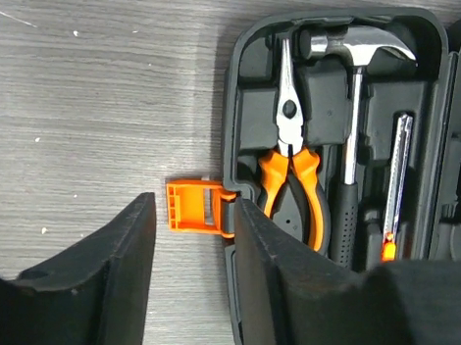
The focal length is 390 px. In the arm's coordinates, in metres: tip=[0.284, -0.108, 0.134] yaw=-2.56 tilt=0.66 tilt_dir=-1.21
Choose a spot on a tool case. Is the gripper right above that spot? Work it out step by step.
Tool case: at (455, 92)
Where the gripper would land: (165, 142)
Error right in the image ≈ 0.203 m
Error up in the image ≈ 0.036 m
Image right, in the arm's axes = (cos(yaw), sin(yaw)) = (cos(-2.56), sin(-2.56)) = (-0.836, -0.549)
Image up, in the arm's axes = (-sin(yaw), cos(yaw)) = (0.549, -0.836)
Move = error right * image right + error up * image up = 0.203 * (-0.836, -0.549) + 0.036 * (0.549, -0.836) = (-0.150, -0.142) m
New position = tip + move = (0.284, -0.108) + (-0.150, -0.142) = (0.134, -0.250) m
Length of the move = sqrt((-0.150)^2 + (-0.142)^2) = 0.207 m
Lined up (within 0.02 m)? 0.207 >= 0.02, so no
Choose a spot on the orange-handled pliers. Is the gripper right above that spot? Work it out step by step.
Orange-handled pliers: at (291, 151)
Where the gripper would land: (165, 142)
Error right in the image ≈ 0.081 m
Error up in the image ≈ -0.003 m
Image right, in the arm's axes = (cos(yaw), sin(yaw)) = (cos(-2.56), sin(-2.56)) = (-0.836, -0.549)
Image up, in the arm's axes = (-sin(yaw), cos(yaw)) = (0.549, -0.836)
Move = error right * image right + error up * image up = 0.081 * (-0.836, -0.549) + (-0.003) * (0.549, -0.836) = (-0.069, -0.042) m
New position = tip + move = (0.284, -0.108) + (-0.069, -0.042) = (0.215, -0.150) m
Length of the move = sqrt((-0.069)^2 + (-0.042)^2) = 0.081 m
Lined up (within 0.02 m)? 0.081 >= 0.02, so no
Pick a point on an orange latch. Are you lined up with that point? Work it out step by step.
Orange latch: at (189, 216)
Where the gripper would land: (165, 142)
Error right in the image ≈ 0.016 m
Error up in the image ≈ -0.054 m
Image right, in the arm's axes = (cos(yaw), sin(yaw)) = (cos(-2.56), sin(-2.56)) = (-0.836, -0.549)
Image up, in the arm's axes = (-sin(yaw), cos(yaw)) = (0.549, -0.836)
Move = error right * image right + error up * image up = 0.016 * (-0.836, -0.549) + (-0.054) * (0.549, -0.836) = (-0.043, 0.036) m
New position = tip + move = (0.284, -0.108) + (-0.043, 0.036) = (0.241, -0.072) m
Length of the move = sqrt((-0.043)^2 + 0.036^2) = 0.056 m
Lined up (within 0.02 m)? 0.056 >= 0.02, so no
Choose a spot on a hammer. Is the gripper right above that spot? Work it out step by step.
Hammer: at (354, 44)
Where the gripper would land: (165, 142)
Error right in the image ≈ 0.116 m
Error up in the image ≈ 0.066 m
Image right, in the arm's axes = (cos(yaw), sin(yaw)) = (cos(-2.56), sin(-2.56)) = (-0.836, -0.549)
Image up, in the arm's axes = (-sin(yaw), cos(yaw)) = (0.549, -0.836)
Move = error right * image right + error up * image up = 0.116 * (-0.836, -0.549) + 0.066 * (0.549, -0.836) = (-0.061, -0.119) m
New position = tip + move = (0.284, -0.108) + (-0.061, -0.119) = (0.223, -0.227) m
Length of the move = sqrt((-0.061)^2 + (-0.119)^2) = 0.134 m
Lined up (within 0.02 m)? 0.134 >= 0.02, so no
